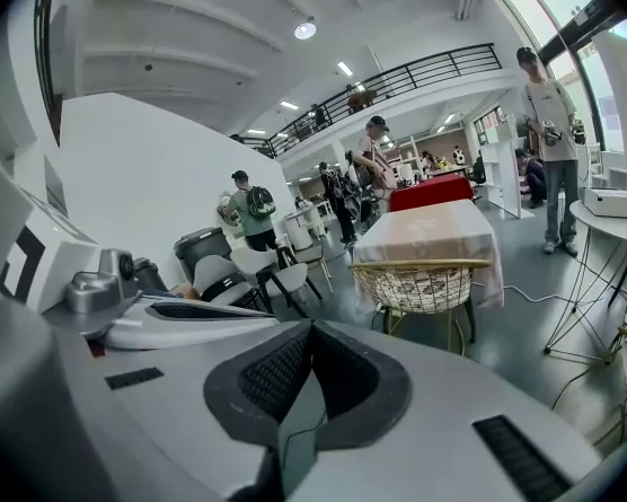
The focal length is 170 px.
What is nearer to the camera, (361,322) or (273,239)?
(361,322)

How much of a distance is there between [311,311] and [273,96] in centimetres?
604.0

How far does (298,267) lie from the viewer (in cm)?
149.7

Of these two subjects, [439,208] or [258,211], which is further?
[258,211]

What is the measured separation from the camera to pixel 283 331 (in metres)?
0.09

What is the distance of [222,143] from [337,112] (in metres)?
3.82

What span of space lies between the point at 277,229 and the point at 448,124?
609.9 centimetres

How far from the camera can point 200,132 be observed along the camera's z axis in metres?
2.17

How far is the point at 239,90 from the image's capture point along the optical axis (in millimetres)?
3608

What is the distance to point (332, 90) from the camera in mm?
3996

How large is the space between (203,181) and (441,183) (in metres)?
3.10

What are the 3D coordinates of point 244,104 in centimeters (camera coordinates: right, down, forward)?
(-221.0, -459.2, 403.0)

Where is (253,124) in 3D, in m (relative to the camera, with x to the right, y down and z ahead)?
(-2.156, -4.450, 4.903)

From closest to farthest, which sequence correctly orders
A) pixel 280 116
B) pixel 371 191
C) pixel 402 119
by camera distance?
pixel 371 191
pixel 402 119
pixel 280 116

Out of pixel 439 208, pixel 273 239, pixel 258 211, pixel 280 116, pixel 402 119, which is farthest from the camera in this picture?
pixel 280 116

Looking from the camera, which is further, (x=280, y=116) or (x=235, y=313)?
(x=280, y=116)

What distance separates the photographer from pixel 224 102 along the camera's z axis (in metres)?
3.79

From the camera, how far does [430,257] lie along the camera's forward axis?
0.65m

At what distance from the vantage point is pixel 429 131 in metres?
4.20

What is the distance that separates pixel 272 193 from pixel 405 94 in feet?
13.69

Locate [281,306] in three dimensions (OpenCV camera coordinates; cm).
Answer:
(-36.1, 62.9, 187.7)

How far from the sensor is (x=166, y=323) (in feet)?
0.22

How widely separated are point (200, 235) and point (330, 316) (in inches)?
60.55
